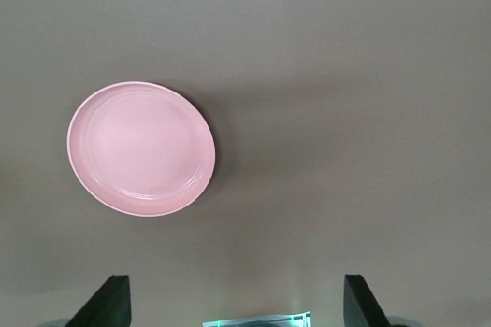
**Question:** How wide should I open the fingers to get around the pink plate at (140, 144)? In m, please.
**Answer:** about 0.197 m

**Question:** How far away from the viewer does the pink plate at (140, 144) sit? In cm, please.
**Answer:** about 51.0 cm

